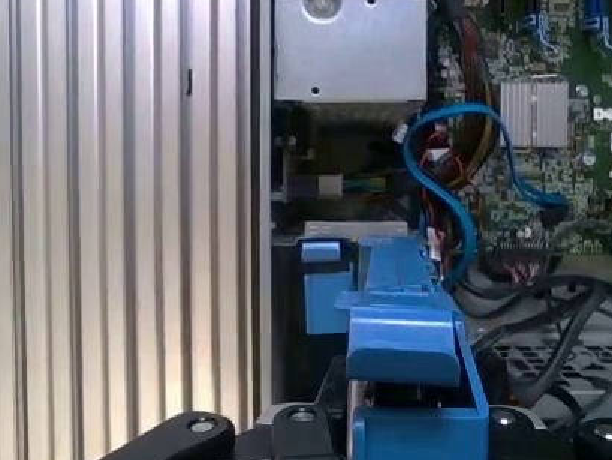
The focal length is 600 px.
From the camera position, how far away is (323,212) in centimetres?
30.8

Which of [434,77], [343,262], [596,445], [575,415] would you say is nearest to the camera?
[596,445]

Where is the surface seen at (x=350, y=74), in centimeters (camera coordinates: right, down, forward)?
(1.8, -6.3, 23.8)

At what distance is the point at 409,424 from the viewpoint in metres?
0.106

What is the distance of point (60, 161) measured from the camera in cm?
40.9

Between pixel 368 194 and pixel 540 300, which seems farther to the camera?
pixel 540 300

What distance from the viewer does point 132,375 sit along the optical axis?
0.420 meters

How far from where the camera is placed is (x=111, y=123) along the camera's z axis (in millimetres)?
405

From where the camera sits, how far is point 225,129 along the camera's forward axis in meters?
0.402

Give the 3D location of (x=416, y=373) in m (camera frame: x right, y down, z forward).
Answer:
(0.020, 0.026, 0.110)

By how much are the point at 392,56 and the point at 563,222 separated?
0.209 metres

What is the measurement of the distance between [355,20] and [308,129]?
0.064 m

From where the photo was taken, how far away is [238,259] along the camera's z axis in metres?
0.408

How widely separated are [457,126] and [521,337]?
0.516 ft

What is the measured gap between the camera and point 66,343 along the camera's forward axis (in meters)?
0.419

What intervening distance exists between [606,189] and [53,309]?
38.1 centimetres

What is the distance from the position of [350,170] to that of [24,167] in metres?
0.221

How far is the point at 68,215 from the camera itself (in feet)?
1.350

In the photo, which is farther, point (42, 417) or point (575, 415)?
point (42, 417)

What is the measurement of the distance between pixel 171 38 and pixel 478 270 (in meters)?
0.259

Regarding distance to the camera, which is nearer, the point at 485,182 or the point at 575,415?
the point at 575,415

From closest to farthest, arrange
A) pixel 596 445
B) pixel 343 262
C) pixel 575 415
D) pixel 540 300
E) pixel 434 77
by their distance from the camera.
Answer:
pixel 596 445, pixel 343 262, pixel 575 415, pixel 434 77, pixel 540 300

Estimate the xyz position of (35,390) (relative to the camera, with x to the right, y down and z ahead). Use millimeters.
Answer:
(-185, 109, 422)
